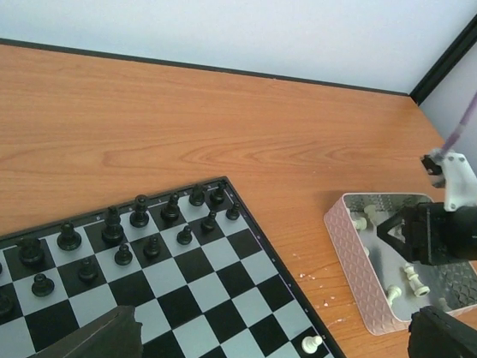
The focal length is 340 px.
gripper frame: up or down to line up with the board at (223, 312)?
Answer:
down
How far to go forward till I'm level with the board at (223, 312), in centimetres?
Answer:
17.7 cm
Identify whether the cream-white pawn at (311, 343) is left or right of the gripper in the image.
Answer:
right
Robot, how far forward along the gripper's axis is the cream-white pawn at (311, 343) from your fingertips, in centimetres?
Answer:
16.8 cm
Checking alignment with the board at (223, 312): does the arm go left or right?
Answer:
left
